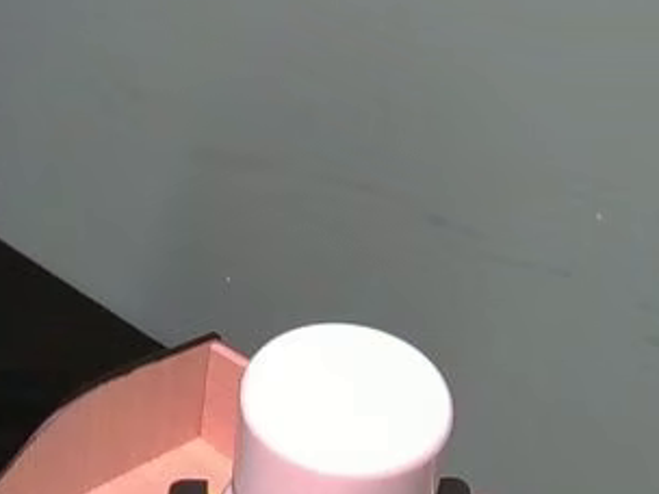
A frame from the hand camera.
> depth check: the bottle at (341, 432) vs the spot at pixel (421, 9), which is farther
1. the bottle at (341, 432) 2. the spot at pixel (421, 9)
2
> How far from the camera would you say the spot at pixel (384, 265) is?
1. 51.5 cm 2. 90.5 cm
1
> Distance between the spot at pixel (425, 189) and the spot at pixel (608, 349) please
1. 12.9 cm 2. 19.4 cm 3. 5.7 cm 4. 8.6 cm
1
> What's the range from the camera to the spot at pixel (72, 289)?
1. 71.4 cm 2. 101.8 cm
1
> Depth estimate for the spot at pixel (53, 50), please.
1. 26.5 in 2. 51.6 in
1
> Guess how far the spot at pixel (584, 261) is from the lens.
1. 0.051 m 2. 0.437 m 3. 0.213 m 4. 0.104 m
2
